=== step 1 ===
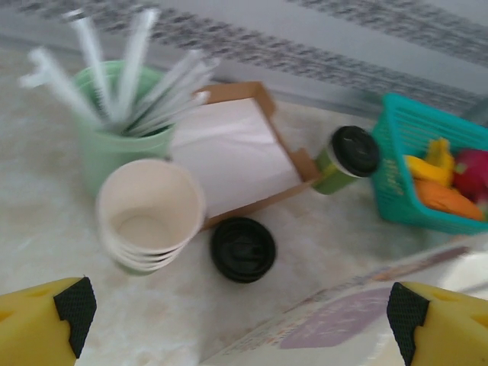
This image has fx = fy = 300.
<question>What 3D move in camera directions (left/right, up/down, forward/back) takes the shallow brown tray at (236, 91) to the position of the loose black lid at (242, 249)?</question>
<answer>9 mm right, 254 mm down and 114 mm back.</answer>
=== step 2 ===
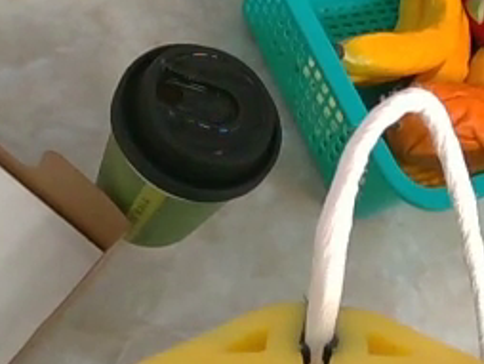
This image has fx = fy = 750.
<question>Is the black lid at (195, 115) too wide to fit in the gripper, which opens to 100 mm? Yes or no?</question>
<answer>No.</answer>
